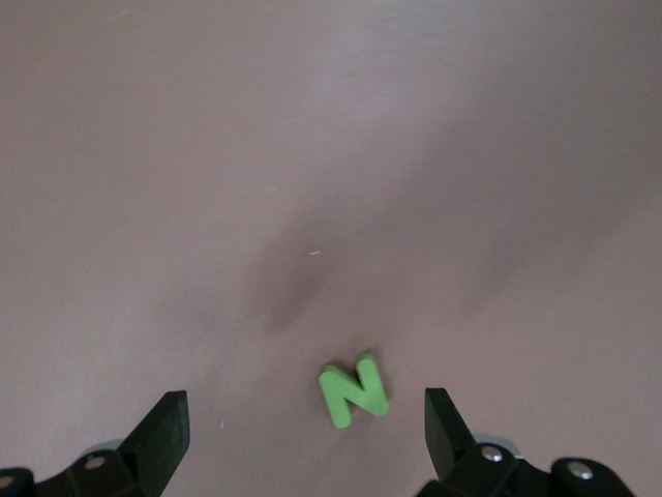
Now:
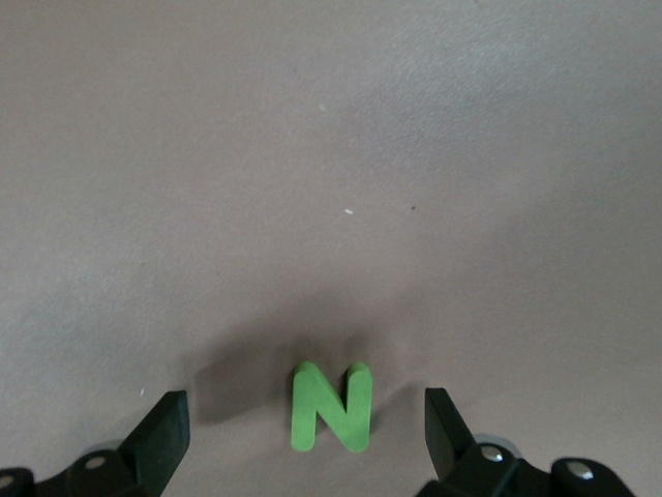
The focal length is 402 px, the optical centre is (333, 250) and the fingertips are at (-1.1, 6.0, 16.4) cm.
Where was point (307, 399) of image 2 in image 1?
[334, 390]
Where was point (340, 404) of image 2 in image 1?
[358, 387]
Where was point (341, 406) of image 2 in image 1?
[359, 388]
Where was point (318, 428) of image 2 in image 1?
[350, 409]
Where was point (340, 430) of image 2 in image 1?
[364, 403]
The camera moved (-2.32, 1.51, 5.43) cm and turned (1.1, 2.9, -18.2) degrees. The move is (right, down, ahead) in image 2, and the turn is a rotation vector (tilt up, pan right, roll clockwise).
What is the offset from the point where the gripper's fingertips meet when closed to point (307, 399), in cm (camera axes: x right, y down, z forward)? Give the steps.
Match in image 1: (334, 390)
Lens distortion: small
Corrected for the turn = (334, 390) rotated by (-1.1, -2.9, 18.2) degrees = (268, 389)
Parallax in x = 268 − 307 = -39 px
Pixels from centre = 268 − 333 = -65 px
Depth = (focal length × move right − pixels from centre × move ahead) ÷ parallax = (402 × (-2.32) − (-65) × 5.43) ÷ (-39) = (-932.64 − (-352.95)) ÷ (-39) = -579.69 ÷ (-39) = 14.9 cm
Right of the camera = (x − centre x) × depth ÷ focal length = (307 − 333) × 14.9 ÷ 402 = -1.0 cm
Down from the camera = (y − centre y) × depth ÷ focal length = (399 − 250) × 14.9 ÷ 402 = 5.5 cm
Offset = (right, down, depth) − fingertips = (-1.0, 5.5, 14.9) − (-1.1, 6.0, 16.4) = (0.1, -0.5, -1.5) cm
Would the fingertips close on that exact spot? yes
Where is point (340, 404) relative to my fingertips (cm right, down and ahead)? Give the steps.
Match in image 1: (358, 387)
Lens distortion: small
Corrected for the turn = (358, 387) rotated by (-1.1, -2.9, 18.2) degrees = (292, 393)
Parallax in x = 292 − 340 = -48 px
Pixels from centre = 292 − 333 = -41 px
Depth = (focal length × move right − pixels from centre × move ahead) ÷ parallax = (402 × (-2.32) − (-41) × 5.43) ÷ (-48) = (-932.64 − (-222.63)) ÷ (-48) = -710.01 ÷ (-48) = 14.8 cm
Right of the camera = (x − centre x) × depth ÷ focal length = (340 − 333) × 14.8 ÷ 402 = 0.3 cm
Down from the camera = (y − centre y) × depth ÷ focal length = (404 − 250) × 14.8 ÷ 402 = 5.7 cm
Offset = (right, down, depth) − fingertips = (0.3, 5.7, 14.8) − (-1.1, 6.0, 16.4) = (1.4, -0.3, -1.6) cm
Would the fingertips close on that exact spot? yes
